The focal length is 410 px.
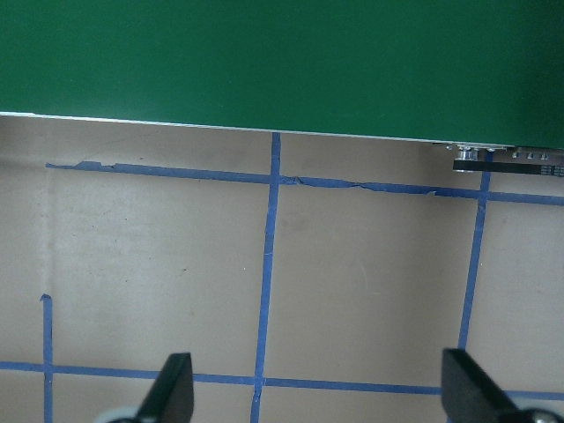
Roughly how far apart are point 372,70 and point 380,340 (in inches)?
12.06

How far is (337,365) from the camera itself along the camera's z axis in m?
0.490

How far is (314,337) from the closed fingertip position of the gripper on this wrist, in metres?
0.336

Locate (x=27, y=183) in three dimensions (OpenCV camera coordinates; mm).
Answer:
(-280, -32, 447)

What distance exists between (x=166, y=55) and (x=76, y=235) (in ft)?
0.748

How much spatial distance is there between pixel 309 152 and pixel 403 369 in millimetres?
284

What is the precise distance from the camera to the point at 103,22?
1.189ft

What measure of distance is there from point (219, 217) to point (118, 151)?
0.429 ft

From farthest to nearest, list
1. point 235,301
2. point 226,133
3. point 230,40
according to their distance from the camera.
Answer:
1. point 235,301
2. point 226,133
3. point 230,40

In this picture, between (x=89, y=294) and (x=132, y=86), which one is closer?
(x=132, y=86)

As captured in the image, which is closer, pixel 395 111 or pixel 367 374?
pixel 395 111

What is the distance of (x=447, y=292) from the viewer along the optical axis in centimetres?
48.0

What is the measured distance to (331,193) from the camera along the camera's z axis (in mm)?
459

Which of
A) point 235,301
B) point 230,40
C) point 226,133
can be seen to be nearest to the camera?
point 230,40

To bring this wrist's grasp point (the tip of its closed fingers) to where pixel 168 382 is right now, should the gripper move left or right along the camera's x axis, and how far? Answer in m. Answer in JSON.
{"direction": "left", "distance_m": 0.047}

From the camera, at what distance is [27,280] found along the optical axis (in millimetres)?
461

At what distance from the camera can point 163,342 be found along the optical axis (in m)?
0.480

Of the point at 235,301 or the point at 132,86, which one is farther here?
the point at 235,301

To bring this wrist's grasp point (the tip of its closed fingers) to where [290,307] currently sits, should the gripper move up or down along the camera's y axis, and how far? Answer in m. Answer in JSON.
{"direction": "down", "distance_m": 0.052}

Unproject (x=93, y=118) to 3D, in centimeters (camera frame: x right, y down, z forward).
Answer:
(-17.1, -8.5, 36.9)

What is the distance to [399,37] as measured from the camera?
1.215ft

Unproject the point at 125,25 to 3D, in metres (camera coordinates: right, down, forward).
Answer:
(-0.140, -0.167, 0.363)

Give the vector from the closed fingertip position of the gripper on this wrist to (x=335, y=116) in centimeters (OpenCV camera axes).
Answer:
(3.6, -14.6, 21.5)

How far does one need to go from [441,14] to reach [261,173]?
0.232 m

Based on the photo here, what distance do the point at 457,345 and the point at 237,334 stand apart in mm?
264

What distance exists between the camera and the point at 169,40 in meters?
0.366

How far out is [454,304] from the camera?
0.483m
